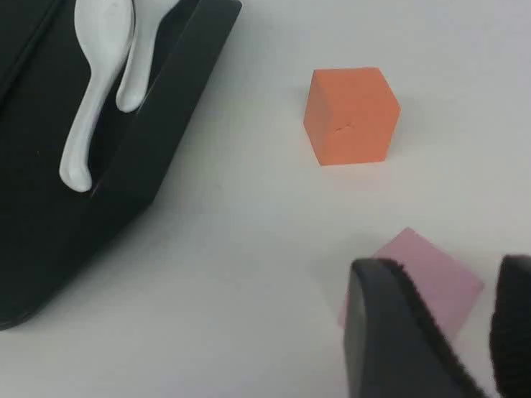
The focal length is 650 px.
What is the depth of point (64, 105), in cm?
33.6
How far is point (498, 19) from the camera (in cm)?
42.1
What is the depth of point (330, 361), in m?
0.24
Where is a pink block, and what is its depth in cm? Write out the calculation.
Location: (430, 282)
Edges: (398, 234), (470, 314)
Span in the image = √((470 − 398)² + (314 − 234)²) = 108 px
Actual span ≈ 3.6 cm
Depth = focal length × actual span ÷ span in the image = 650 × 3.6 ÷ 108 = 21.7 cm
